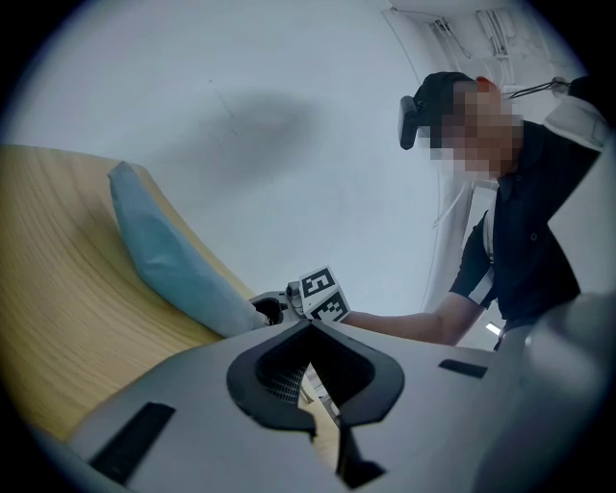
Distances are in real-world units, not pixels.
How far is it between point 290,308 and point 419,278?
158.5 cm

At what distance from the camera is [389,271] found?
85.4cm

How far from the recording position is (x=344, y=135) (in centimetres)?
41.8

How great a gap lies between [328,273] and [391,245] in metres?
0.683

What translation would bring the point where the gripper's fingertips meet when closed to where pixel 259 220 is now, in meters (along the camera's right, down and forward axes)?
(-0.147, -0.128, 0.291)

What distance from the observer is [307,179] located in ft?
1.382

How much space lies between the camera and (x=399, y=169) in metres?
0.606

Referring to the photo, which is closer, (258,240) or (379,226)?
(258,240)

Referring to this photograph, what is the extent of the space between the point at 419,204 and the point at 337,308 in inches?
38.21

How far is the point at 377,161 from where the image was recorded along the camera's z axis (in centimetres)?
52.3

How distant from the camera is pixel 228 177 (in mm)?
320

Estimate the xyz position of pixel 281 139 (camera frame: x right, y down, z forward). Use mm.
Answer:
(-73, -297, 342)

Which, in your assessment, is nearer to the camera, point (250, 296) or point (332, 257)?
point (250, 296)

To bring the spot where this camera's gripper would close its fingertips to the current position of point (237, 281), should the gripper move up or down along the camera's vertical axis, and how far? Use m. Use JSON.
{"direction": "down", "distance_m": 0.053}

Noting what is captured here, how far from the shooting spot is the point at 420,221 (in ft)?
2.856

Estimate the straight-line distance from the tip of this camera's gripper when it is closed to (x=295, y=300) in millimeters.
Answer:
138

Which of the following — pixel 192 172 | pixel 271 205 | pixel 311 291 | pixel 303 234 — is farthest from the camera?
pixel 303 234

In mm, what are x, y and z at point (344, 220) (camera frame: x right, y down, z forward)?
(136, -103, 538)

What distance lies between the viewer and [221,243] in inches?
14.57

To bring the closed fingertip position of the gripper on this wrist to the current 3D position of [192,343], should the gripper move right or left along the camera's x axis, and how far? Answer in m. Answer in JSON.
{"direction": "left", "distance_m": 0.151}

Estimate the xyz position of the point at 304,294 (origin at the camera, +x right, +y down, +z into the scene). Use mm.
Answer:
(-6, 74, 221)

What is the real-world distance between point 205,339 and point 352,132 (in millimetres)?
672

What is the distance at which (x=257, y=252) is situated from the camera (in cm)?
42.8

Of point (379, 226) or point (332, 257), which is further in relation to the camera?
point (379, 226)

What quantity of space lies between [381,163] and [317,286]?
1.988ft

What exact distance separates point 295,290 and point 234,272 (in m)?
0.263

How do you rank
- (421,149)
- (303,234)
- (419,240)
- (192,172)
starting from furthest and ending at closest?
(419,240) > (421,149) > (303,234) > (192,172)
